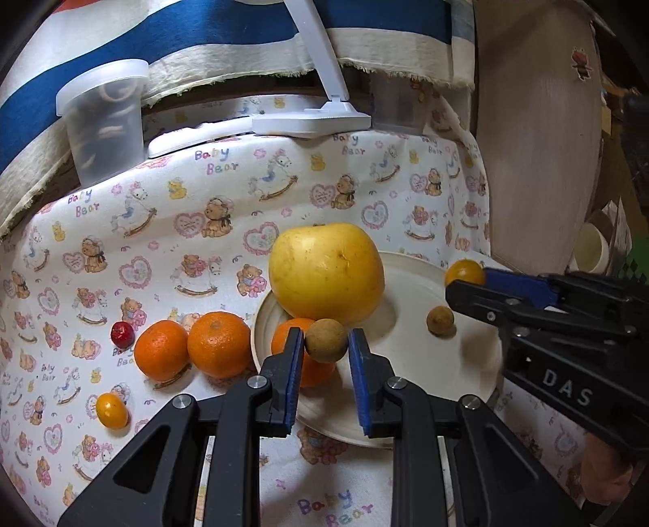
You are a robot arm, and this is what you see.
In this image, the depth of the spot at pixel <264, 203> is roughly 0.222 metres.
Out of the small round tan-brown fruit seen at <326, 339> and the large yellow citrus seen at <326, 271>, the one further from the camera is the large yellow citrus.
The depth of the round white plate seen at <443, 374> is 0.160 metres.
From the lens, the orange mandarin seen at <316, 373> is about 0.142 metres away.
As the crow flies, the round white plate seen at <443, 374> to the large yellow citrus seen at <326, 271> is 0.117 metres.
The distance between the lens and the spot at pixel <265, 454> is 0.120 metres.
Of the spot at pixel <491, 396> and the spot at pixel <378, 224>, the more remote from the camera is the spot at pixel <378, 224>.
The depth of the spot at pixel <284, 375> is 0.083 metres.
